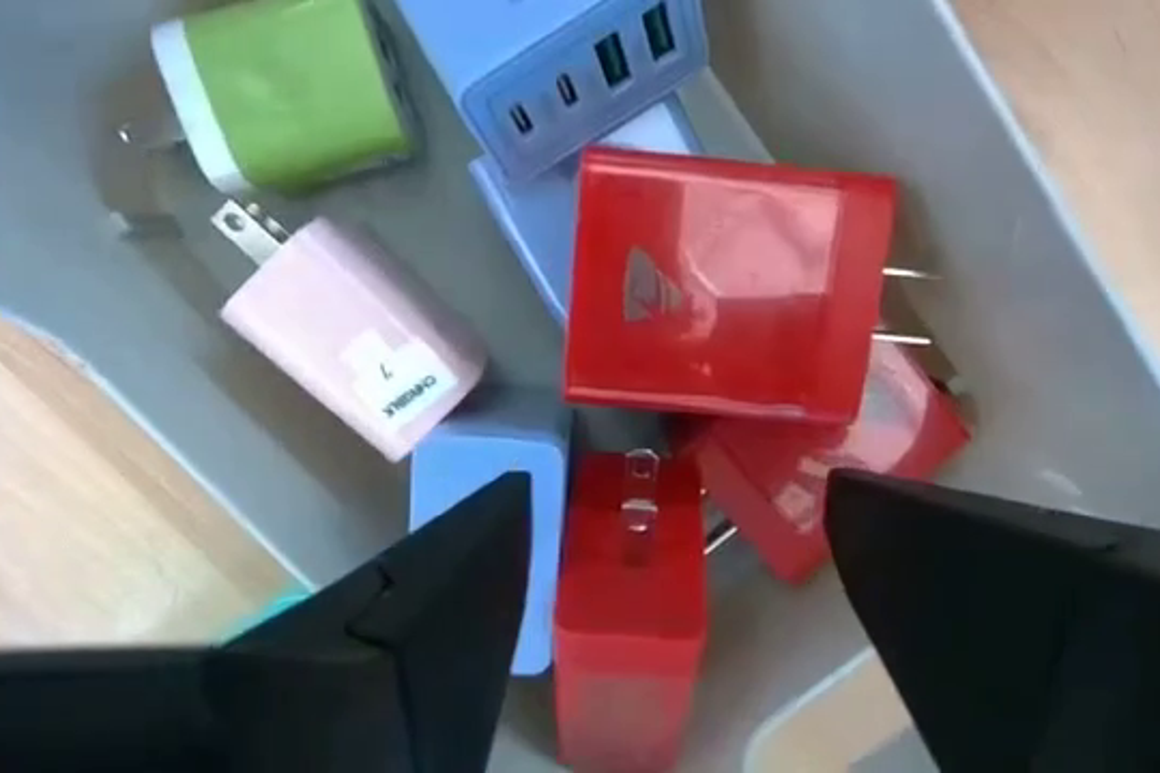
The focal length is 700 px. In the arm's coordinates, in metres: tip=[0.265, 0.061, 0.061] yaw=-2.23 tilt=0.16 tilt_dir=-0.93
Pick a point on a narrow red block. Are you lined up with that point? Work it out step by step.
Narrow red block: pixel (626, 613)
Where the gripper would land: (654, 407)
Offset right in the image ≈ -0.009 m
Offset up in the image ≈ -0.025 m
Image right, in the arm's axes = (cos(yaw), sin(yaw)) = (cos(-2.23), sin(-2.23)) = (-0.612, -0.790)
Image up, in the arm's axes = (-sin(yaw), cos(yaw)) = (0.790, -0.612)
Move = offset right × image right + offset up × image up = -0.009 × (-0.612, -0.790) + (-0.025) × (0.790, -0.612) = (-0.014, 0.022) m
Target = tip + move = (0.265, 0.061) + (-0.014, 0.022) = (0.251, 0.083) m
Distance to move = √((-0.014)² + 0.022²) = 0.026 m
Lined up (within 0.02 m)? 0.026 ≥ 0.02, so no
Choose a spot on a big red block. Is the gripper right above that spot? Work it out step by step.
Big red block: pixel (731, 290)
Where the gripper would land: (654, 407)
Offset right in the image ≈ 0.009 m
Offset up in the image ≈ 0.032 m
Image right, in the arm's axes = (cos(yaw), sin(yaw)) = (cos(-2.23), sin(-2.23)) = (-0.612, -0.790)
Image up, in the arm's axes = (-sin(yaw), cos(yaw)) = (0.790, -0.612)
Move = offset right × image right + offset up × image up = 0.009 × (-0.612, -0.790) + 0.032 × (0.790, -0.612) = (0.020, -0.027) m
Target = tip + move = (0.265, 0.061) + (0.020, -0.027) = (0.285, 0.034) m
Distance to move = √(0.020² + (-0.027)²) = 0.034 m
Lined up (within 0.02 m)? 0.034 ≥ 0.02, so no
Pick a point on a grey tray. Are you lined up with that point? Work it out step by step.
Grey tray: pixel (1055, 323)
Where the gripper would land: (654, 407)
Offset right in the image ≈ 0.066 m
Offset up in the image ≈ 0.027 m
Image right, in the arm's axes = (cos(yaw), sin(yaw)) = (cos(-2.23), sin(-2.23)) = (-0.612, -0.790)
Image up, in the arm's axes = (-sin(yaw), cos(yaw)) = (0.790, -0.612)
Move = offset right × image right + offset up × image up = 0.066 × (-0.612, -0.790) + 0.027 × (0.790, -0.612) = (-0.019, -0.069) m
Target = tip + move = (0.265, 0.061) + (-0.019, -0.069) = (0.246, -0.008) m
Distance to move = √((-0.019)² + (-0.069)²) = 0.072 m
Lined up (within 0.02 m)? 0.072 ≥ 0.02, so no
